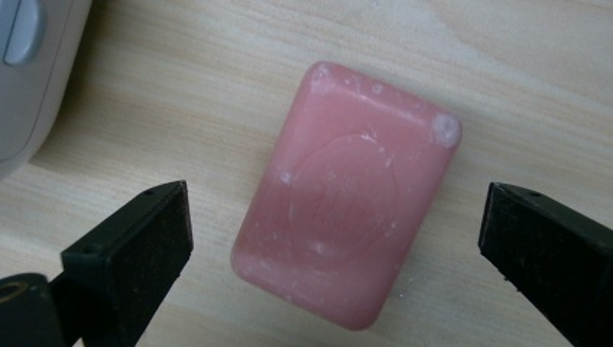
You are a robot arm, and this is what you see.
Length of the pink soap bar?
Measured along its longest side, the pink soap bar is about 0.074 meters.
Give your best guess for how wide the pink soap bar is.
To grasp the pink soap bar, the gripper must open about 0.050 meters.
the depth at the pink soap bar?
The distance from the camera to the pink soap bar comes out to 0.095 meters.
